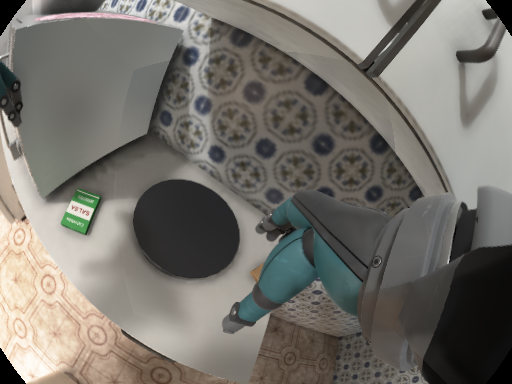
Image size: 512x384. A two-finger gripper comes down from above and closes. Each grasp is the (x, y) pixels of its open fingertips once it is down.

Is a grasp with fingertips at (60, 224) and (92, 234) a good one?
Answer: No

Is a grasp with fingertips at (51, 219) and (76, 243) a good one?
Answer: No

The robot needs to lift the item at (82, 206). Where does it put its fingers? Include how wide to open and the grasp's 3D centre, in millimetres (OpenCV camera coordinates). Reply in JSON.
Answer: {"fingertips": [[66, 204], [97, 216]], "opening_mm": 90, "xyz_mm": [-382, 41, 261]}

